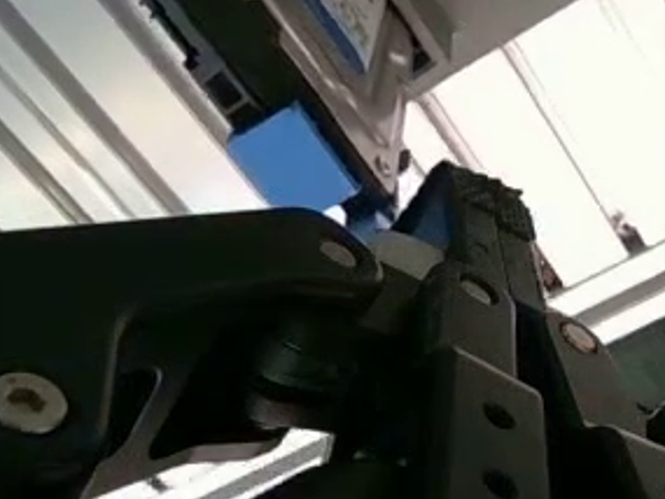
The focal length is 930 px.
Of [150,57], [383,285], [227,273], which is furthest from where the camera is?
[150,57]

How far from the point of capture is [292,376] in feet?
0.36

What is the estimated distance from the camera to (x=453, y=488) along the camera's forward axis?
0.08m

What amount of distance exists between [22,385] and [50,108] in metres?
0.34

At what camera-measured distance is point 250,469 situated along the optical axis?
48.4 cm

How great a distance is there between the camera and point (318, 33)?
0.23m

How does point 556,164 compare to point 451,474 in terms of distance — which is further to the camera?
point 556,164

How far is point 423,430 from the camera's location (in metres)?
0.09

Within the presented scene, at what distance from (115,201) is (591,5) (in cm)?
21.7

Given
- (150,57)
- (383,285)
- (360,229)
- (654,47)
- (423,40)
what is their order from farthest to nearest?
(150,57) > (654,47) > (423,40) > (360,229) > (383,285)

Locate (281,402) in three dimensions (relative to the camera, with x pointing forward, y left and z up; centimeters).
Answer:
(10.9, 0.6, -1.8)

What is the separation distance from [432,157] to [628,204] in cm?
8.6

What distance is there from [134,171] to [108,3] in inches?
2.84

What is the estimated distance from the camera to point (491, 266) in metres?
0.14

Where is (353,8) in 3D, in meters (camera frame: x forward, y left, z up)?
(0.267, -0.006, 0.069)

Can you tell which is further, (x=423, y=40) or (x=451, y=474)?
(x=423, y=40)

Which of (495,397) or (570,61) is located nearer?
(495,397)

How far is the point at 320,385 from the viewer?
11.0 cm

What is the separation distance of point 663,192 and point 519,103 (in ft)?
0.24

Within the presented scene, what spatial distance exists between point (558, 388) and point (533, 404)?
1.7 centimetres

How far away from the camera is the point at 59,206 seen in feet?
1.38

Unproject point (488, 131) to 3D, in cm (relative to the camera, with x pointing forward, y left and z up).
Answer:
(37.7, -6.4, 4.8)

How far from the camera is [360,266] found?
4.44 inches
